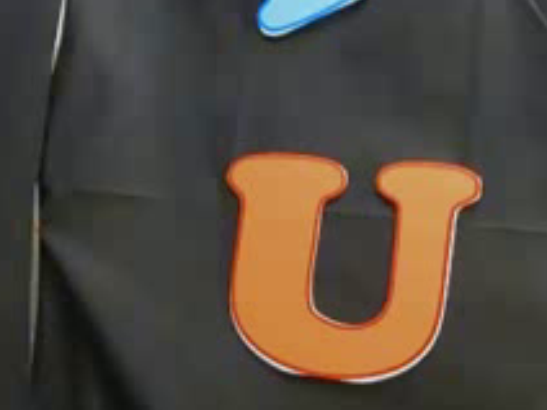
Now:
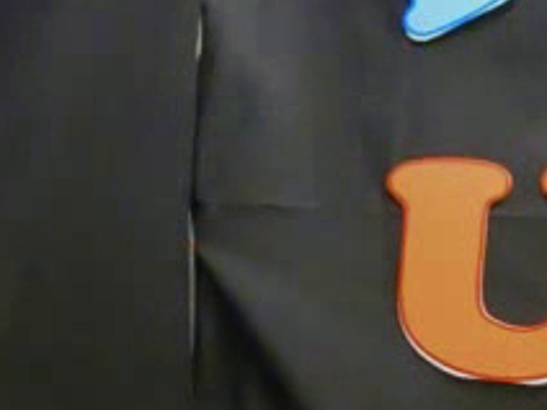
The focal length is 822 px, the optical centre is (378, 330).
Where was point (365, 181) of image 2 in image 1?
[207, 174]
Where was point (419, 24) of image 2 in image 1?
[271, 19]
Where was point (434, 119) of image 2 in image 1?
[280, 115]
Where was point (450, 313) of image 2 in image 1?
[280, 308]
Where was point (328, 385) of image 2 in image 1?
[159, 375]
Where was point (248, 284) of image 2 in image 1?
[89, 271]
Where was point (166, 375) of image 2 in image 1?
[6, 359]
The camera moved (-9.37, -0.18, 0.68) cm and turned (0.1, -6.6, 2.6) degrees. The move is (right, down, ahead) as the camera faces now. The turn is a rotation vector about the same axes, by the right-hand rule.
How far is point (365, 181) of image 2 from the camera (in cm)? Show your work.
Match in image 1: (207, 174)
Lens distortion: too large to triangulate
Estimated depth: about 101.4 cm
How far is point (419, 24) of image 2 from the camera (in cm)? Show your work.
Match in image 1: (271, 19)
Lens distortion: too large to triangulate
Estimated depth: about 97.9 cm
